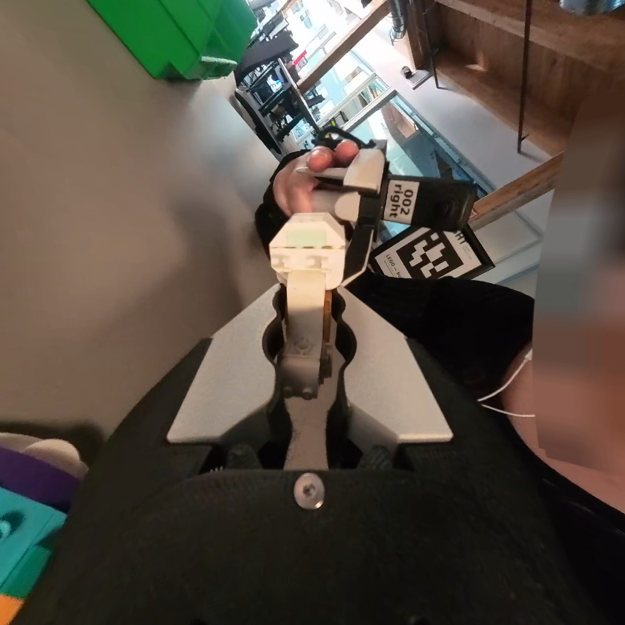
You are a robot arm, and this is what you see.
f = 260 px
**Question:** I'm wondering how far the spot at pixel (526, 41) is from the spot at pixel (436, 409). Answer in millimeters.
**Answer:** around 4257 mm

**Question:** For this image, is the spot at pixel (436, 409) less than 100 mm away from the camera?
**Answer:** yes

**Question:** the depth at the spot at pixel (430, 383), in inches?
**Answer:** around 3.0 in

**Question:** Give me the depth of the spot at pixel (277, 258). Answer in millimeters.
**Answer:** around 109 mm

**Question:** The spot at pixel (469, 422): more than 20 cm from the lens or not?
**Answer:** no

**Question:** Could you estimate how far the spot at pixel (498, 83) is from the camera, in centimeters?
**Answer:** around 411.3 cm

